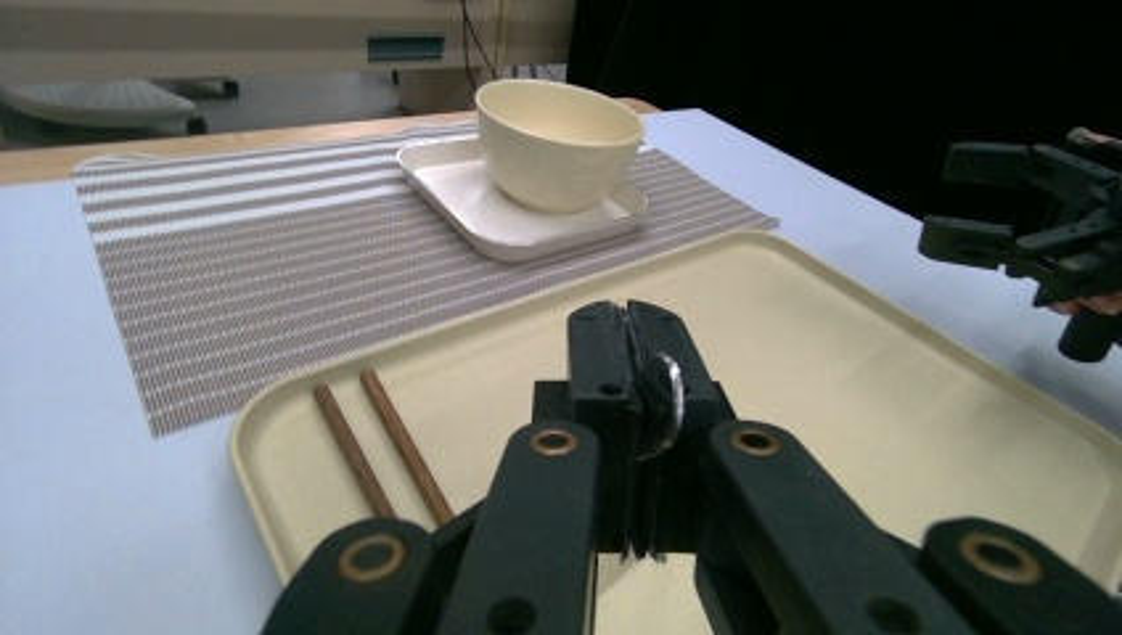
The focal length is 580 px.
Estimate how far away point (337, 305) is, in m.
0.304
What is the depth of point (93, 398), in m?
0.234
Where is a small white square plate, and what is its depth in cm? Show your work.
Position in the image: (517, 234)
Opposite edges: (408, 177), (612, 234)
Size in the image = √((612 - 408)² + (234 - 177)²) = 212 px
Real size ≈ 14.5 cm
Depth = focal length × real size / size in the image = 580 × 14.5 / 212 = 39.7 cm
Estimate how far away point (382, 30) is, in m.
1.403
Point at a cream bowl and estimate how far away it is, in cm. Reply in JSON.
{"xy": [527, 107], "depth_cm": 44.3}
